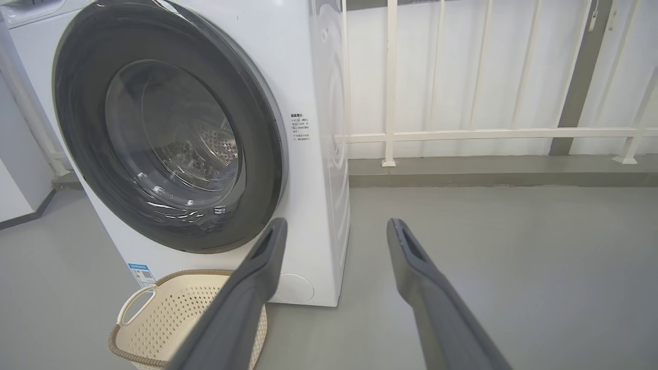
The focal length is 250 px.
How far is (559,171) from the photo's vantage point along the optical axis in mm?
1127

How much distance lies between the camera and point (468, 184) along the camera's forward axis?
3.973 feet

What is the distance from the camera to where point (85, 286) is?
76.5 centimetres

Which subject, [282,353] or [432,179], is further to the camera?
[432,179]

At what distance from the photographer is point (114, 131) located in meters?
0.499

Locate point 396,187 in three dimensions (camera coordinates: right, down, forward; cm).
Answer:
(34.3, 1.6, 126.9)

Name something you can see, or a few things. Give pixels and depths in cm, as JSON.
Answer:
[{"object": "white railing", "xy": [488, 135], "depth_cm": 119.1}]

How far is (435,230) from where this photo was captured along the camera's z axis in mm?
909

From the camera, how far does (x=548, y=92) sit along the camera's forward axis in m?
1.107

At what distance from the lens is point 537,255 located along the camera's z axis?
0.747 m

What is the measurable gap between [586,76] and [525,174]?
1.594 feet

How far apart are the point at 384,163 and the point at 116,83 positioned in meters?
1.077

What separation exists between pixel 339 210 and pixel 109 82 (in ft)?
1.753

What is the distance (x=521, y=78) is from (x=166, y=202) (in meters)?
1.425

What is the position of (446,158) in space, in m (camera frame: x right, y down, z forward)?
(0.638, -0.141, 1.352)

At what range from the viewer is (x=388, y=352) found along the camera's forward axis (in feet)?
1.723

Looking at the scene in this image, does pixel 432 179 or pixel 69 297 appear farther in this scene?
pixel 432 179
